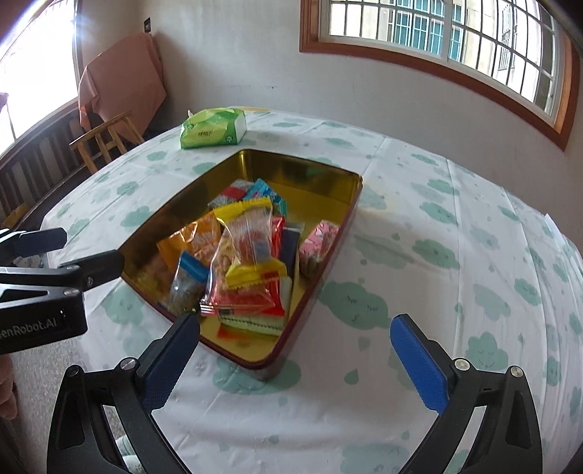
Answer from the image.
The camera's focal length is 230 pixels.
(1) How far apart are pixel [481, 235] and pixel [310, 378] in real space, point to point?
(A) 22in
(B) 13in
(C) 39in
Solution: B
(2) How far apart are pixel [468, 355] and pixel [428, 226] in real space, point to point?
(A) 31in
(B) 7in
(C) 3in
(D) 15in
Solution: B
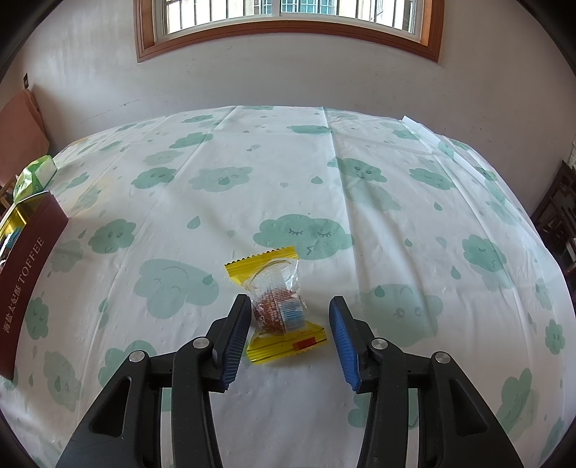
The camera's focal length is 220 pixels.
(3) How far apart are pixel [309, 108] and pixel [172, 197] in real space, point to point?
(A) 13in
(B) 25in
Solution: A
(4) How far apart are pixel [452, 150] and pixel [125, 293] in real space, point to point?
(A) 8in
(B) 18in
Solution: B
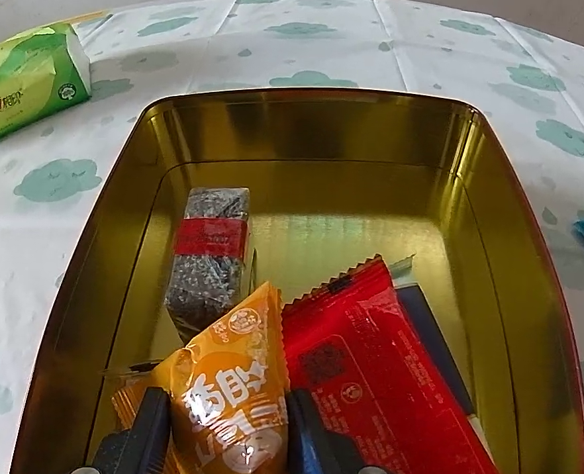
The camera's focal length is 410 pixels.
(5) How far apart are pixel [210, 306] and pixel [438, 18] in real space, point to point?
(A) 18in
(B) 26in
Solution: A
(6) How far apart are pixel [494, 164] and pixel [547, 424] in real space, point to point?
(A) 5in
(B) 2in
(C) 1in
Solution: A
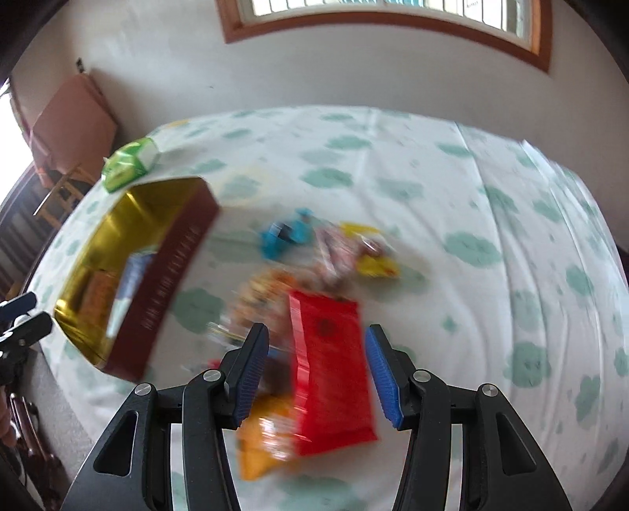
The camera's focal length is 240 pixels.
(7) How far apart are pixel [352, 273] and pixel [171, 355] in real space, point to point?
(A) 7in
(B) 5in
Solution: A
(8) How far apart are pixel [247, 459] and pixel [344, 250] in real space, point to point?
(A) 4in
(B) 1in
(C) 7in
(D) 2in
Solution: C
